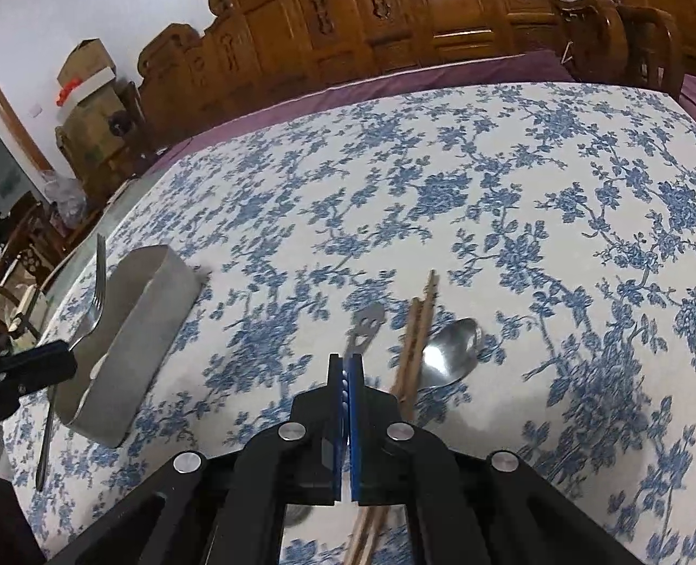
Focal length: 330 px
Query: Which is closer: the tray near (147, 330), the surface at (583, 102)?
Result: tray near (147, 330)
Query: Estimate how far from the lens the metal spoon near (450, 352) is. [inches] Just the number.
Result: 6.9
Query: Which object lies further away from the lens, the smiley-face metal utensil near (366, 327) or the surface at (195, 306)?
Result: surface at (195, 306)
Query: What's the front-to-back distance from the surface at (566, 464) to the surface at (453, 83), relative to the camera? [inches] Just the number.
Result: 23.9
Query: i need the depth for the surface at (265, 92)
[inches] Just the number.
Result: 48.0
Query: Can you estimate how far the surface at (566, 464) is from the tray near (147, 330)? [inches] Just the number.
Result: 12.7
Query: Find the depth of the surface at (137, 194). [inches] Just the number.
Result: 29.5
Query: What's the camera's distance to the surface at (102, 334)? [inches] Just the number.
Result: 12.3
